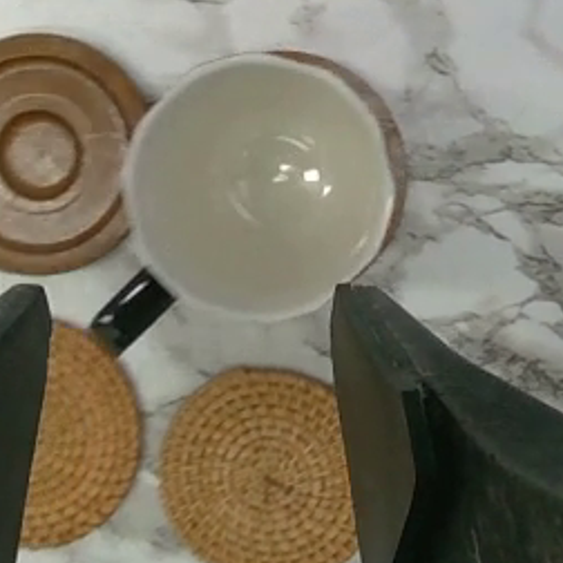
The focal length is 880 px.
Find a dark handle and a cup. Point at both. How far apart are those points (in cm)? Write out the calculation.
Dark handle: at (144, 298), depth ≈ 29.1 cm
Cup: at (222, 224), depth ≈ 31.3 cm
Offset in the image plane ≈ 3.5 cm
Depth offset = 31.3 - 29.1 = 2.2 cm
Total distance = √(offset in the image plane² + depth offset²) = √(3.5² + 2.2²) = 4.1 cm
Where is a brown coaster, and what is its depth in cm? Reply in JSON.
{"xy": [253, 459], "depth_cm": 39.2}
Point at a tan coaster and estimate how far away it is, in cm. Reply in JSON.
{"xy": [88, 432], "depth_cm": 40.1}
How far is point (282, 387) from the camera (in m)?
0.391
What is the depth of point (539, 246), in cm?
38.3
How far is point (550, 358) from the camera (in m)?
0.383
